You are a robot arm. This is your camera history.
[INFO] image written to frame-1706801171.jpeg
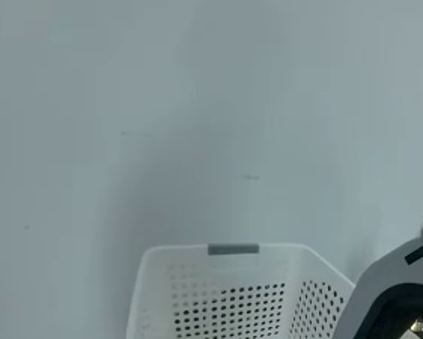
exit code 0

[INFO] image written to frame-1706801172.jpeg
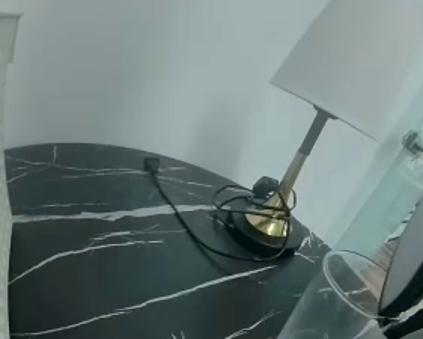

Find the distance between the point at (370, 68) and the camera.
7.8 inches
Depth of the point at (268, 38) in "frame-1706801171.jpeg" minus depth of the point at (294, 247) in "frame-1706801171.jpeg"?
6.8 inches
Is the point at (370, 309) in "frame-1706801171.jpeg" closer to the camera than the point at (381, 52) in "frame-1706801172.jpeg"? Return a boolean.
true
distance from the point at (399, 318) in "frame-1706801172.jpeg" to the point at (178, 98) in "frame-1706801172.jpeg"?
20.1 inches
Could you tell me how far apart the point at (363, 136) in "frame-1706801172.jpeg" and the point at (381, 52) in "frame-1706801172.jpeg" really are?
23.0 inches
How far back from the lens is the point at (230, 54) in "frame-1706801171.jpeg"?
20.5 inches
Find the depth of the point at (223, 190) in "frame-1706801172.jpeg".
17.7 inches
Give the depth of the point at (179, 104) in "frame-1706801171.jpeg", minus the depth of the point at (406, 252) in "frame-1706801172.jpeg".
18.2 inches
